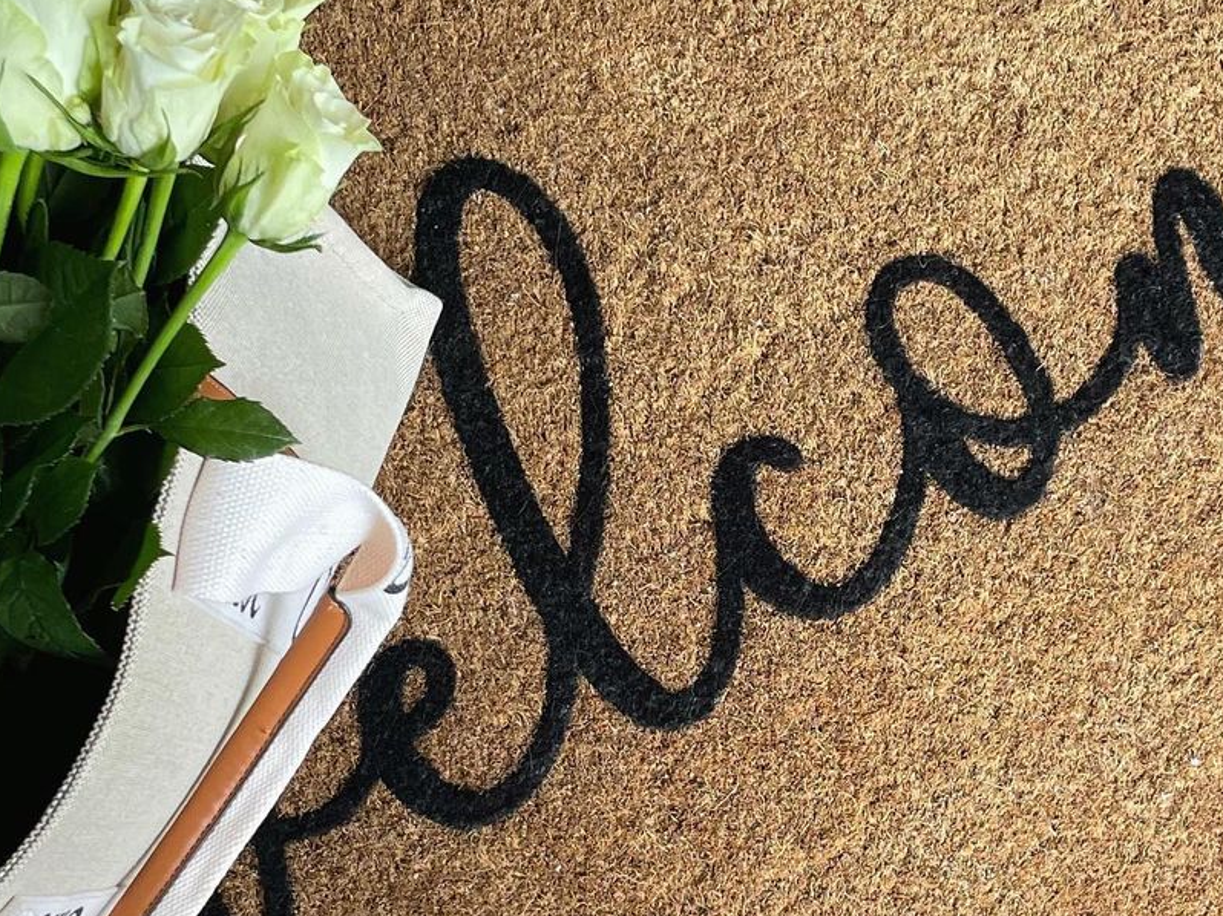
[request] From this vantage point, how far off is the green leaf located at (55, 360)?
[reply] 0.513m
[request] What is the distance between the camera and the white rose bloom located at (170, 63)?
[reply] 0.473m
